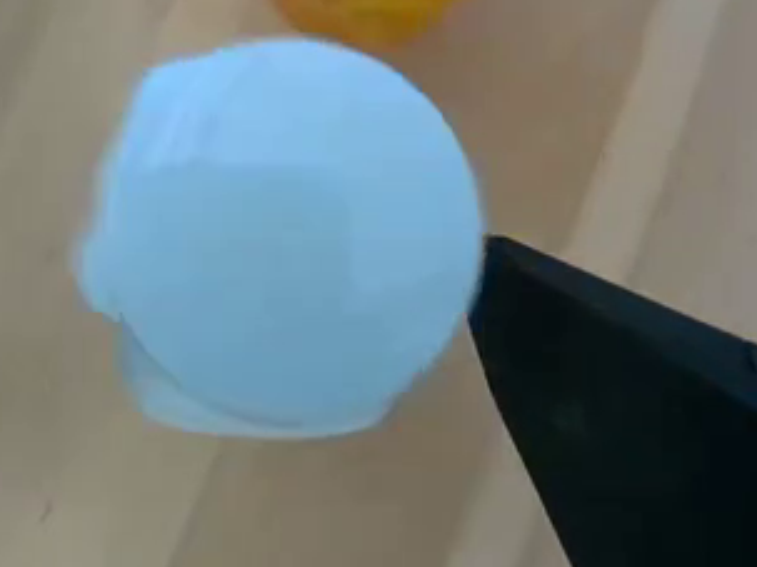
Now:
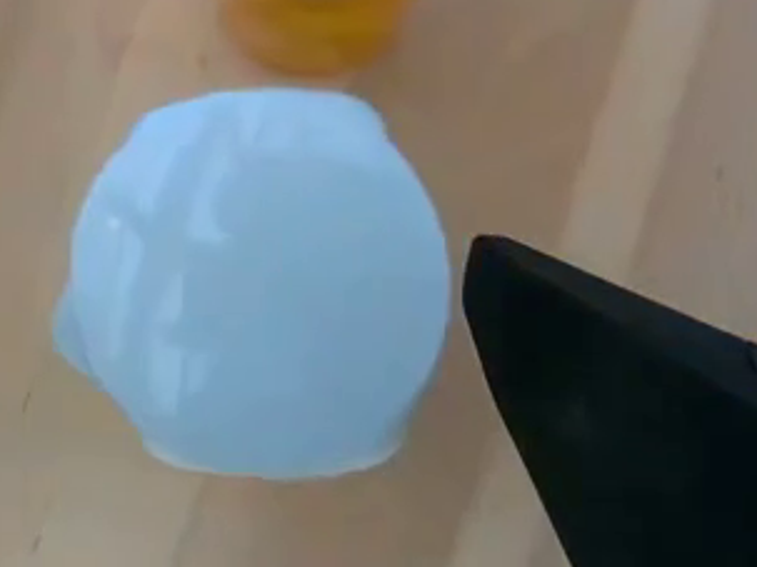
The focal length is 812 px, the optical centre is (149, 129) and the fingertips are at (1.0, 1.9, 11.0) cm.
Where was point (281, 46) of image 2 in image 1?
[331, 18]
